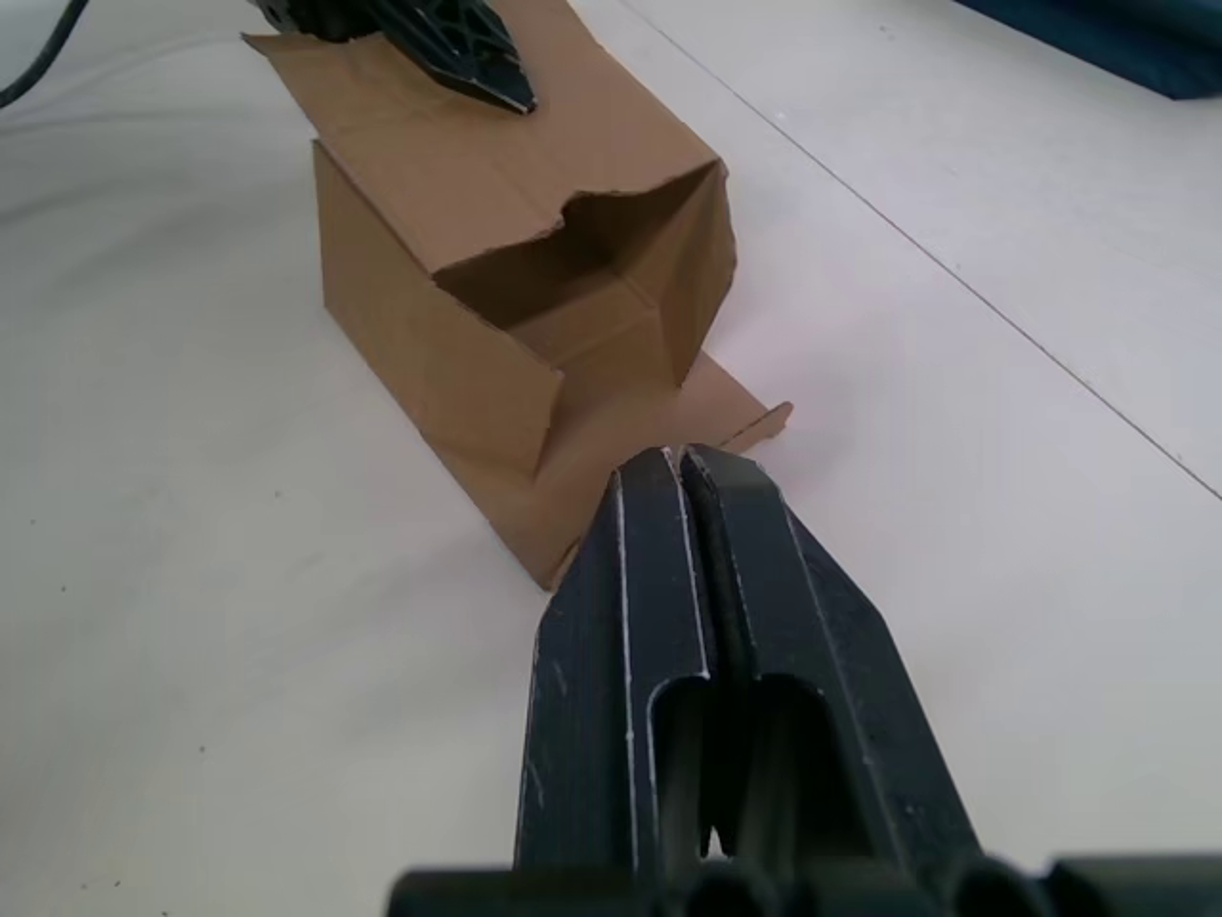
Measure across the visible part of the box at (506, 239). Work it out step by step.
Physical span ≈ 13.3 cm
Endpoints: (353, 343), (680, 123)
Span in the image = √((680 − 353)² + (343 − 123)²) = 394 px
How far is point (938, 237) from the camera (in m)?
0.350
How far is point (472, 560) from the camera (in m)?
0.224
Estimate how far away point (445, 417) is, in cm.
23.6
